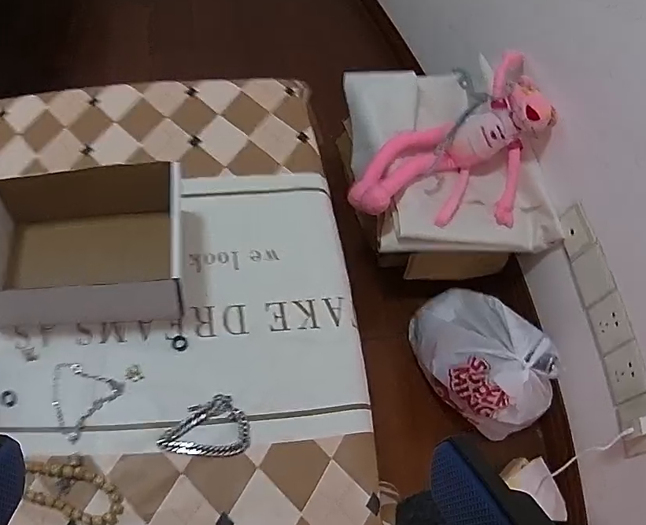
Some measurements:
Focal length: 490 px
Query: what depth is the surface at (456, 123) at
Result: ~89.1 centimeters
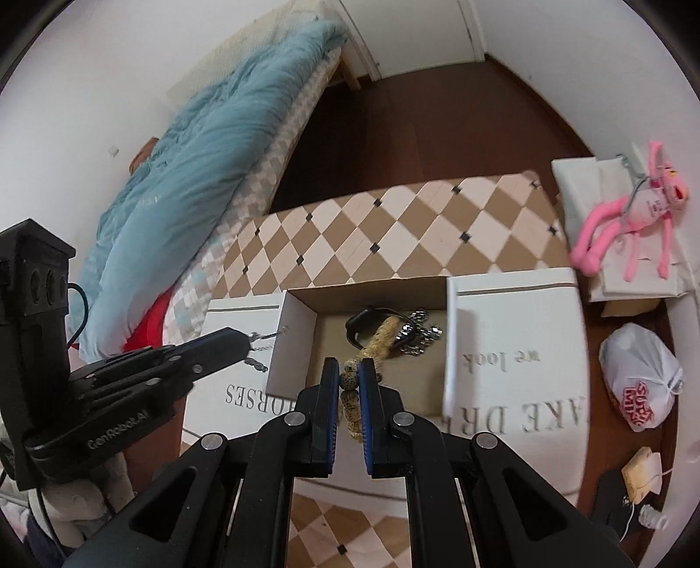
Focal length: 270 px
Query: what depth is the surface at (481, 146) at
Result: ~92.9 centimeters
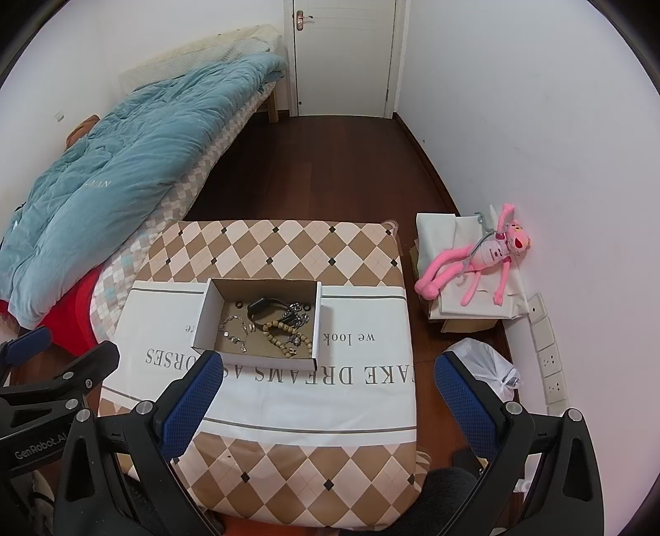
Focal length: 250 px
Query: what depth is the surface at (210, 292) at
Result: ~37.6 centimeters
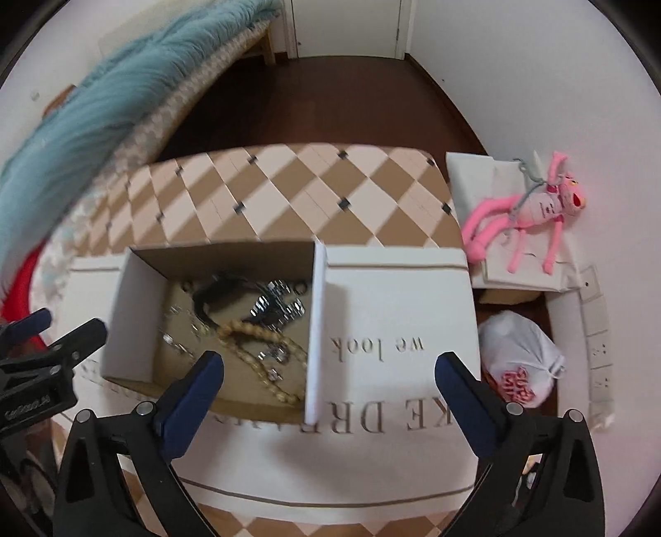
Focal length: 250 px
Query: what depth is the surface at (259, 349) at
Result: ~21.2 centimeters
